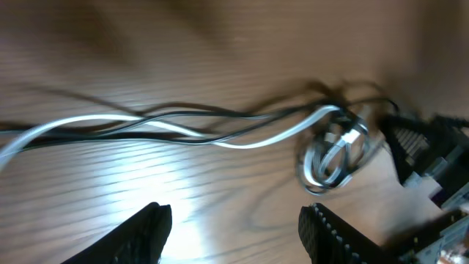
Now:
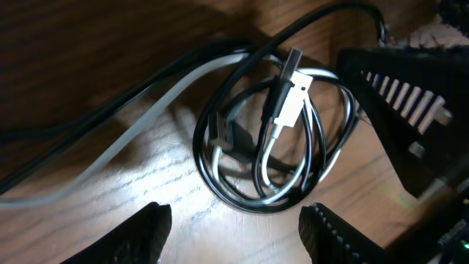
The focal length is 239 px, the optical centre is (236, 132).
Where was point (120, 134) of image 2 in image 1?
[263, 127]
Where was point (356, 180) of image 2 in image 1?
[353, 195]
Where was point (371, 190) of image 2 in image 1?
[360, 206]
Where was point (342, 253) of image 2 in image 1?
on the gripper
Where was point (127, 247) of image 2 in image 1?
on the gripper
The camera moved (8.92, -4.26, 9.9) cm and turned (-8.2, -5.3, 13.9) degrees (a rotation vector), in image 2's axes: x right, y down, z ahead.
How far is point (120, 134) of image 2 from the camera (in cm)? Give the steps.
Match in image 1: (263, 127)
Lens distortion: small
Without the rotation = (263, 127) rotated by (8.2, 5.3, -13.9) degrees = (280, 83)
Parallax in x = 280 - 120 = 160 px
Pixels from centre = 280 - 236 = 44 px
Depth = (focal length · move right - pixels from centre · move ahead) / parallax = (239 · 8.92 - 44 · 9.9) / 160 = (2131.88 - 435.6) / 160 = 1696.28 / 160 = 10.6 cm
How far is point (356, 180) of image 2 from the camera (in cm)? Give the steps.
Match in image 1: (353, 195)
Lens distortion: small
Without the rotation = (353, 195) rotated by (8.2, 5.3, -13.9) degrees = (387, 129)
Parallax in y = 129 - 180 = -51 px
Pixels from centre = 129 - 132 = -3 px
Depth = (focal length · move down - pixels from centre · move ahead) / parallax = (239 · (-4.26) - (-3) · 9.9) / (-51) = (-1018.14 - (-29.7)) / (-51) = -988.44 / (-51) = 19.4 cm
